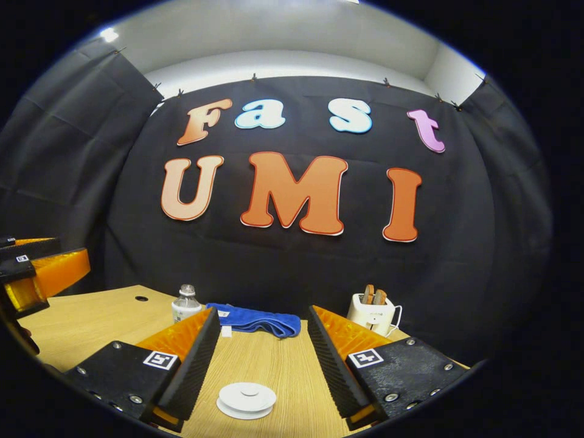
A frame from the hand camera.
How far would I have to move to get from pixel [233, 203] to pixel [323, 184] in a straight line, in millimeters? -> 338 mm
What's the z-distance of pixel [323, 184] from the camera, in millimeters? -> 691 mm
Would pixel [296, 271] be farther from the viewpoint than pixel [117, 338]? -> yep
how about pixel [233, 203], is it farther than 500 mm from the camera -> yep
depth from camera for pixel [309, 129]
[millimeters] -> 755 mm
